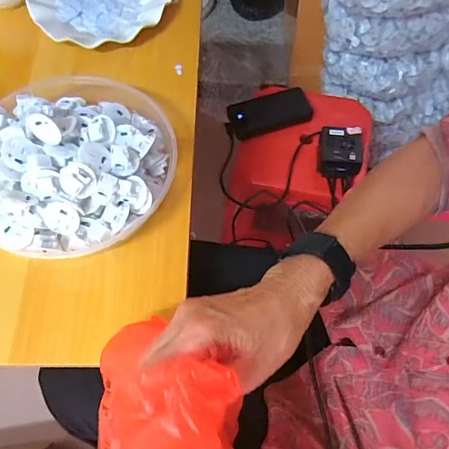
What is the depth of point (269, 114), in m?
0.767
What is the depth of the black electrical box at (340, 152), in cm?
73.4
